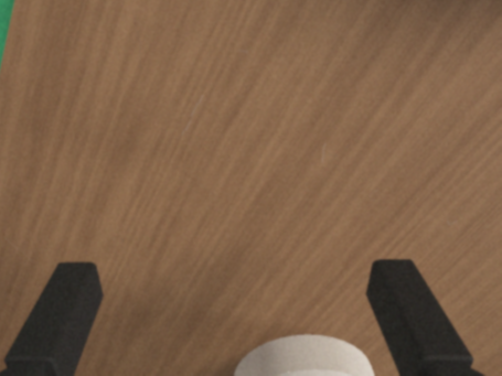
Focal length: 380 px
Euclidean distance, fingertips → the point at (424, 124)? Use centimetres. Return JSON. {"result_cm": 7.1}
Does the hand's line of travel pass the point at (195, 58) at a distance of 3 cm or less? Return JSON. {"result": false}
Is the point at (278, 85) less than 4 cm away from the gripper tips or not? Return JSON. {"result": false}
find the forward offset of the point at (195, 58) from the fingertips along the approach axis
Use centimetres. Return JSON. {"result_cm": 3.0}
